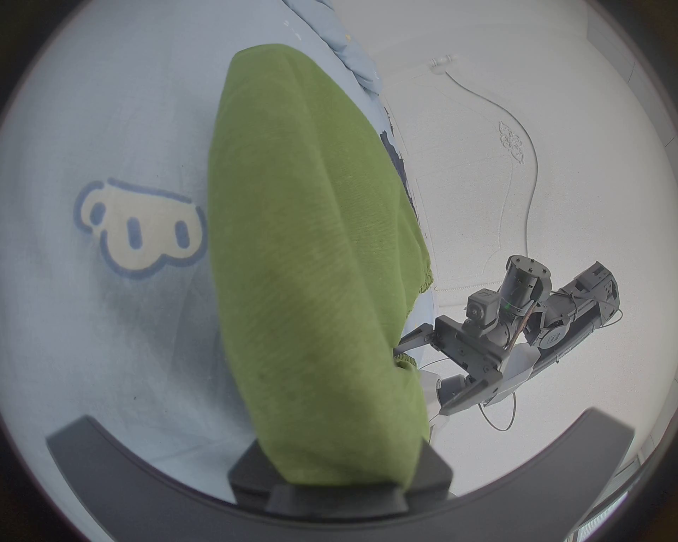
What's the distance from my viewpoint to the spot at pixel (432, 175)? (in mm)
About 736 millimeters.
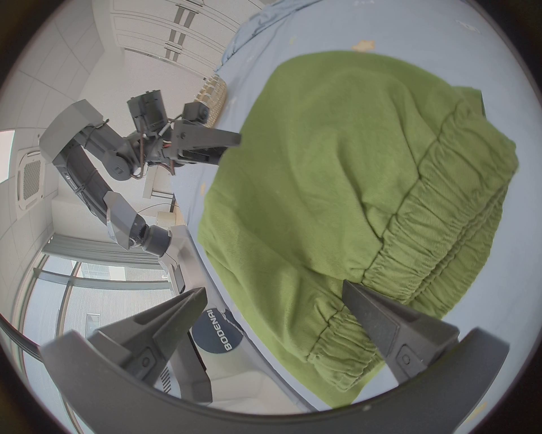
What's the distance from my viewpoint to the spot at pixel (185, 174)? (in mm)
About 552 millimeters.
